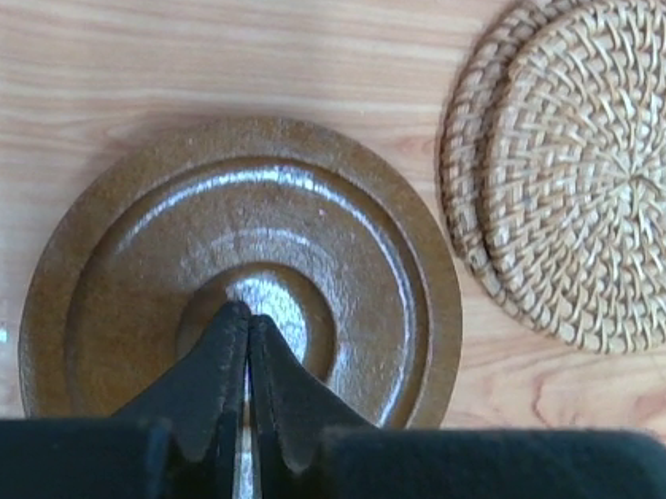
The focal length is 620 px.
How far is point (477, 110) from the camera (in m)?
0.164
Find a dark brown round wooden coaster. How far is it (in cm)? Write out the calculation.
Location: (275, 215)
Edges: (41, 263), (455, 275)
Apparent span = sqrt((455 - 41)**2 + (275 - 263)**2) = 414 px
Actual span ~ 10.1 cm
Depth = focal length * actual span / apparent span = 620 * 10.1 / 414 = 15.1 cm
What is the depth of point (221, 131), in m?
0.140
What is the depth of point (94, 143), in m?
0.143
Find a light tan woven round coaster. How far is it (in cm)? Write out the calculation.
Location: (614, 220)
Edges: (614, 0), (614, 350)
Apparent span = 350 - 0 = 350 px
Actual span ~ 9.6 cm
Depth = focal length * actual span / apparent span = 620 * 9.6 / 350 = 17.0 cm
